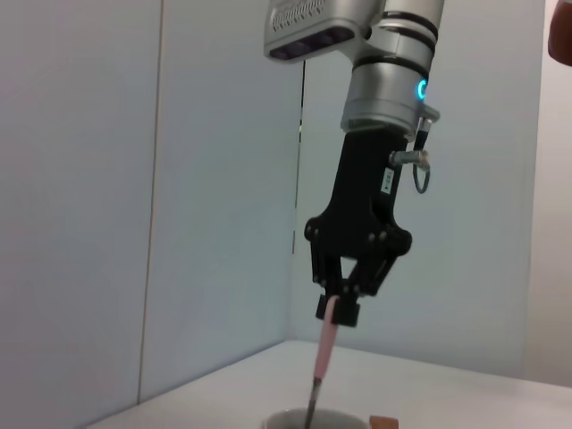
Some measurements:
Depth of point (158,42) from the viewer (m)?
Point (158,42) sits 0.656 m from the camera.
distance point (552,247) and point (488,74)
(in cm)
The direct distance between point (552,247) and point (488,74) works out to 76.3 cm.
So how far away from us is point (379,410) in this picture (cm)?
The depth of point (379,410) is 66.6 cm.
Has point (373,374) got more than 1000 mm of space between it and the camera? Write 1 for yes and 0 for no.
0
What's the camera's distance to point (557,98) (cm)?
Point (557,98) has a depth from the camera of 144.6 cm.
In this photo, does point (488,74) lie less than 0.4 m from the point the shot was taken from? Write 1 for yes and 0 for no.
0
